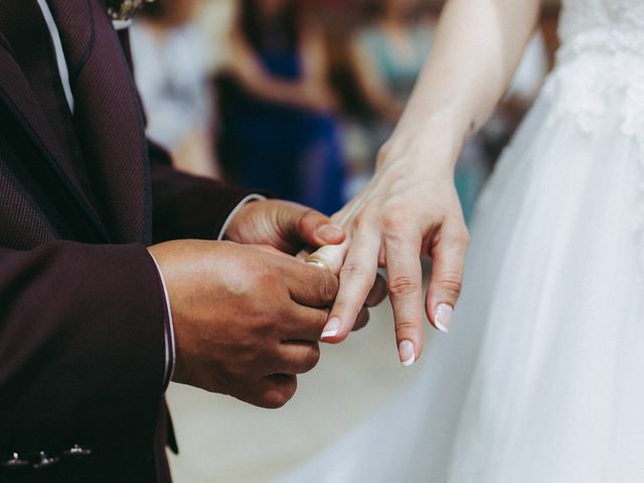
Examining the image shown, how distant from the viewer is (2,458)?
0.64 m

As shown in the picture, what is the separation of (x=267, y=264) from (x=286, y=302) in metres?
0.05

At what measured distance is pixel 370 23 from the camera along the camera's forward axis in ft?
11.4

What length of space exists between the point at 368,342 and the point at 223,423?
0.75 m

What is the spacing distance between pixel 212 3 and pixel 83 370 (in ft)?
8.21

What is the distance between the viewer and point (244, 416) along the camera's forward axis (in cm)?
217

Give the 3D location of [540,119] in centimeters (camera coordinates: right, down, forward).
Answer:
(33, -19, 106)

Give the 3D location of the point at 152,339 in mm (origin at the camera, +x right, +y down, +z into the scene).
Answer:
(-158, 92, 650)

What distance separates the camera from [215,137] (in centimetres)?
295

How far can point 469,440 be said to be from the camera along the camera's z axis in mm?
842

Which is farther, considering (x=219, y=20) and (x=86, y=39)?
(x=219, y=20)

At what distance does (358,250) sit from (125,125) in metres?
0.32

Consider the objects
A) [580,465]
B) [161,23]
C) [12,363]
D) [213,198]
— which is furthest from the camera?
[161,23]

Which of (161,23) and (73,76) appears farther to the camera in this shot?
(161,23)

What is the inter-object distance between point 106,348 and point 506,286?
1.69 ft

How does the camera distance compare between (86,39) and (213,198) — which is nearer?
(86,39)

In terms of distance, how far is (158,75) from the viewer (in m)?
2.67

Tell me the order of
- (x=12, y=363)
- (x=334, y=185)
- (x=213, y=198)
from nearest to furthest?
(x=12, y=363) < (x=213, y=198) < (x=334, y=185)

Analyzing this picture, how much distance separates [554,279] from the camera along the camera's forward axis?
87cm

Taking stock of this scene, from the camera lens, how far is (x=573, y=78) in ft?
3.17

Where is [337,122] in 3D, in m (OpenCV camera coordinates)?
(0.07, -0.56, 3.29)

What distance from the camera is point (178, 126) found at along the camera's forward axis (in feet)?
9.11
